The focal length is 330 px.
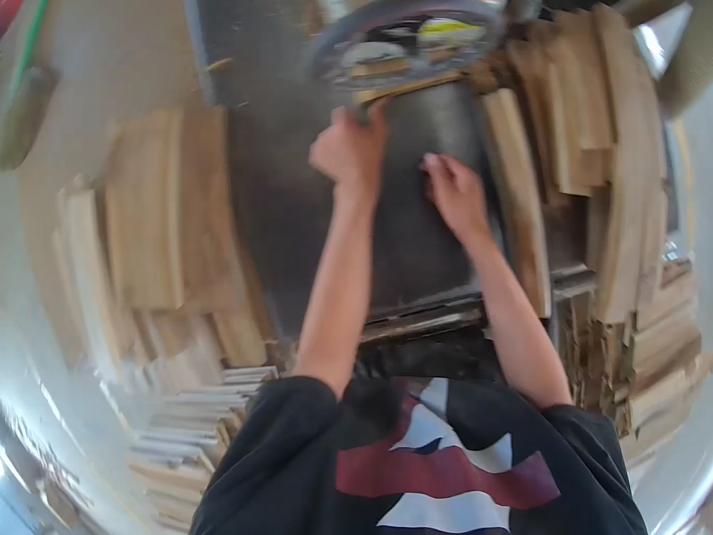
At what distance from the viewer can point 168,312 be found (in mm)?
504

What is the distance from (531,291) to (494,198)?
0.15 m

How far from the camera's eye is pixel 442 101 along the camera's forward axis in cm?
45.1

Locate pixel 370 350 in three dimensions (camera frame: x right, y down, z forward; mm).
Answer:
(26, 145, 552)

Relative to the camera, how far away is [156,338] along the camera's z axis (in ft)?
1.73

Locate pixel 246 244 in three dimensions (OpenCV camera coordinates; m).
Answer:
(-0.181, -0.038, 0.515)

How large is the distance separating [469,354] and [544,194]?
0.933 ft

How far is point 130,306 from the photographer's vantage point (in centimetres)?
48.6

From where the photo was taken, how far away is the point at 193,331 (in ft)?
1.74

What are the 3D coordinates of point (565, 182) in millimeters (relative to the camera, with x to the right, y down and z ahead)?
(310, -127, 397)

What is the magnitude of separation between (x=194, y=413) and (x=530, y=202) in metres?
1.36

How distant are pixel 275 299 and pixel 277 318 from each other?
0.04m

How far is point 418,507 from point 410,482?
0.109 ft

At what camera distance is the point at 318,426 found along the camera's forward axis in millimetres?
283

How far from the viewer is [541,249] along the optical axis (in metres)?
0.43

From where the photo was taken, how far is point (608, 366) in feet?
2.41

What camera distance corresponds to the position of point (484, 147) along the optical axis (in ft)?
1.42

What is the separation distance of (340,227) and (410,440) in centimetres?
27.8
